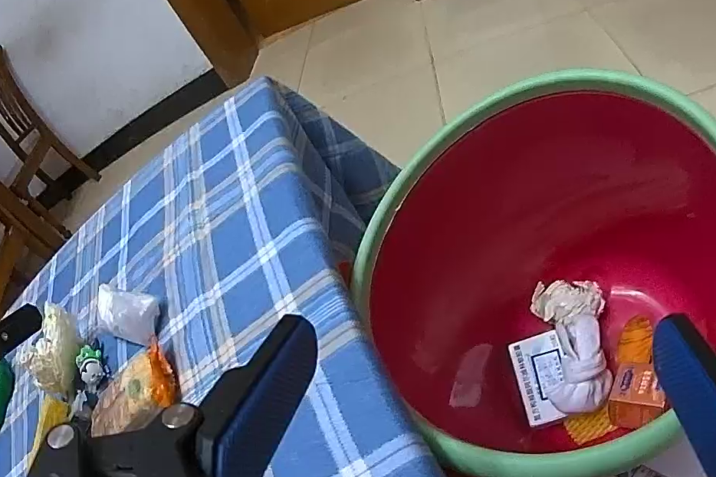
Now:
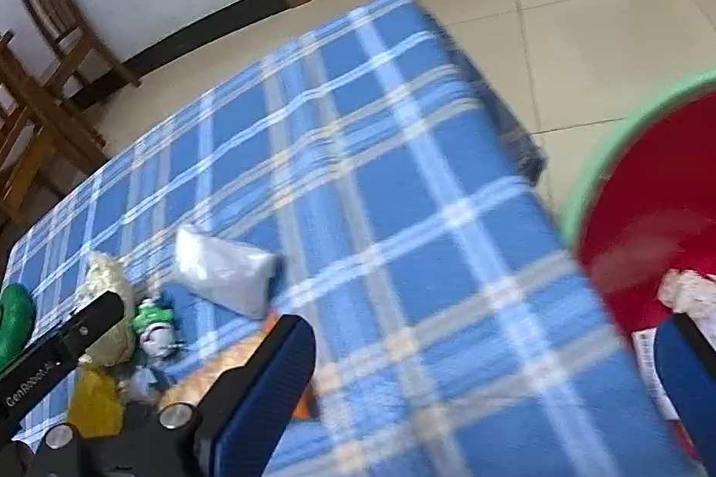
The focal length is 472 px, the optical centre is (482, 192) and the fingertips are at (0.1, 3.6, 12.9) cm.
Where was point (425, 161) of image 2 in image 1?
[253, 217]
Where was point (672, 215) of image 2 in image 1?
[525, 232]
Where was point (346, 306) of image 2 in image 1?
[199, 329]
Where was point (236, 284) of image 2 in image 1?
[131, 321]
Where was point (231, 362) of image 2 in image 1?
[127, 379]
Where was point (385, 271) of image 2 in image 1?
[222, 301]
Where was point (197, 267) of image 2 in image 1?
[109, 312]
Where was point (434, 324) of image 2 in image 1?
[246, 334]
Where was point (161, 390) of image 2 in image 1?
[91, 406]
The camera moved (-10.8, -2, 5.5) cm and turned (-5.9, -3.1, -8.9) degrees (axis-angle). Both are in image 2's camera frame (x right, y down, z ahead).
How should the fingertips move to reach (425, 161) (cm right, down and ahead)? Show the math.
Match in image 1: (253, 217)
Lens distortion: too large to triangulate
Depth by eye ≈ 24.5 cm
Right of the camera = (x - centre x) · depth / focal length = (425 - 482) · 24.5 / 472 = -3.0 cm
Down from the camera = (y - centre y) · depth / focal length = (161 - 192) · 24.5 / 472 = -1.6 cm
Offset = (right, down, depth) - fingertips = (-3.0, -1.6, 24.5) - (0.1, 3.6, 12.9) = (-3.1, -5.2, 11.6) cm
Between the fingers? no
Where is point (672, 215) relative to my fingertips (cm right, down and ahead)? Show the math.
Match in image 1: (525, 232)
Lens distortion: too large to triangulate
Depth by eye ≈ 34.8 cm
Right of the camera ≈ 14.9 cm
Down from the camera ≈ 1.9 cm
Offset = (right, down, depth) - fingertips = (14.9, 1.9, 34.8) - (0.1, 3.6, 12.9) = (14.8, -1.7, 21.9) cm
Between the fingers? no
